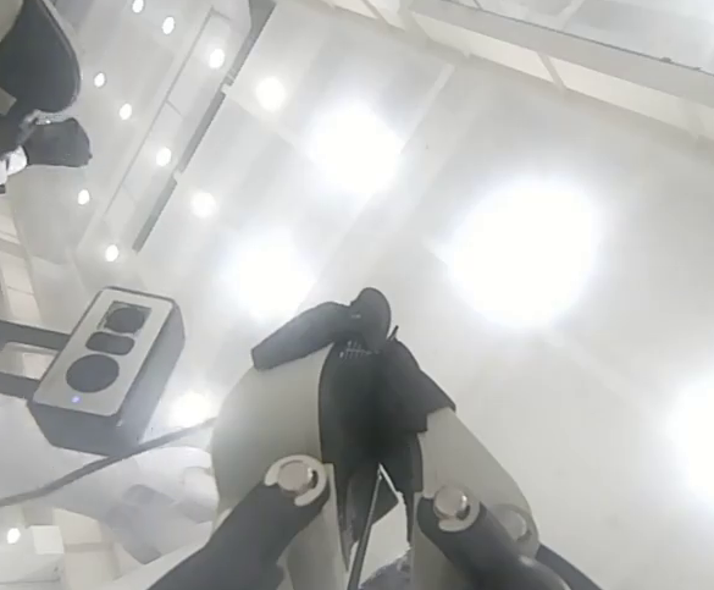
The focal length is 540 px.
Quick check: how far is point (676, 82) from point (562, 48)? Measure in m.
around 0.9 m
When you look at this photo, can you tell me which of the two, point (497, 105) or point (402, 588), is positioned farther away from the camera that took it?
point (497, 105)
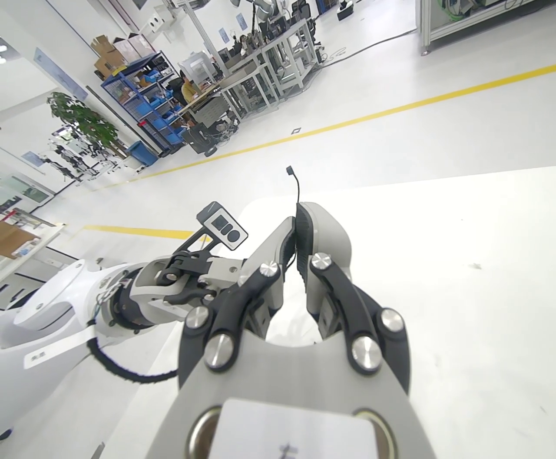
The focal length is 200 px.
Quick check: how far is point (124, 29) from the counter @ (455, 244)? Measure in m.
around 6.9 m
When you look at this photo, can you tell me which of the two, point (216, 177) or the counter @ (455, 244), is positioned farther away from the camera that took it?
point (216, 177)
